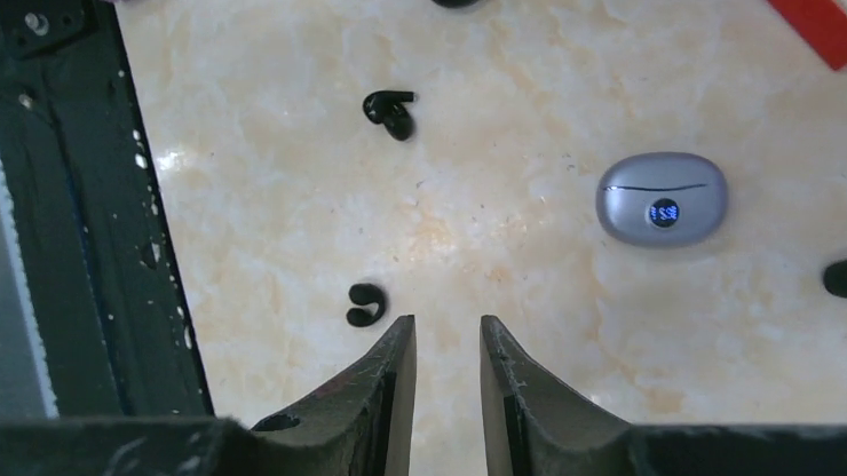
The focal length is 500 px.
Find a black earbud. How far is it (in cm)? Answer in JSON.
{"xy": [385, 110], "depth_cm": 29.1}
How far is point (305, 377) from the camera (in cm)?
31.4
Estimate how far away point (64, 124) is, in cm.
34.7
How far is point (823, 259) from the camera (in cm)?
25.2
